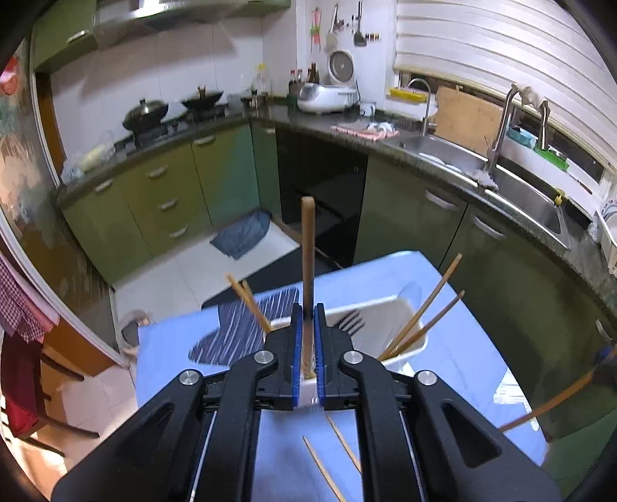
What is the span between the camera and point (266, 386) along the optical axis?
6.5 cm

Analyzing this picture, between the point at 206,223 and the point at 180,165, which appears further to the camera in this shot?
the point at 206,223

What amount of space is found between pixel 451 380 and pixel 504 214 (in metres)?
0.505

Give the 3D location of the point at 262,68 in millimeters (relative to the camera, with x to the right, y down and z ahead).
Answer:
(-366, -1526, 1513)

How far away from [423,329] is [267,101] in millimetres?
1820

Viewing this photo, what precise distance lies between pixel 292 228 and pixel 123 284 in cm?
128.3

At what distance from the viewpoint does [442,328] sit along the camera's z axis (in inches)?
14.13

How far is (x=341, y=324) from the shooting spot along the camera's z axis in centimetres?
22.4

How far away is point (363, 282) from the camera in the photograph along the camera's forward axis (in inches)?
17.34

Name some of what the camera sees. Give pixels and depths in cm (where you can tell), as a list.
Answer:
- round brown wooden handle [307,247]
- dark fork [349,322]: 22.5 cm
- steel sink [501,181]: 65.5 cm

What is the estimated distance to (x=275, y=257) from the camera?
1.531 m

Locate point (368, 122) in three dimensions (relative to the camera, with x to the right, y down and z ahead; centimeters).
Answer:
(30.0, -63.6, 101.0)

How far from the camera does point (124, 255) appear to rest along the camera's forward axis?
120.2cm

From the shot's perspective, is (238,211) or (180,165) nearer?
(180,165)

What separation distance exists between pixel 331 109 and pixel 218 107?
2.546 ft

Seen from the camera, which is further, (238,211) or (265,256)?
(238,211)

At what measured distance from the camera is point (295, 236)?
1603 mm

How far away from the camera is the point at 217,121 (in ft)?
3.946
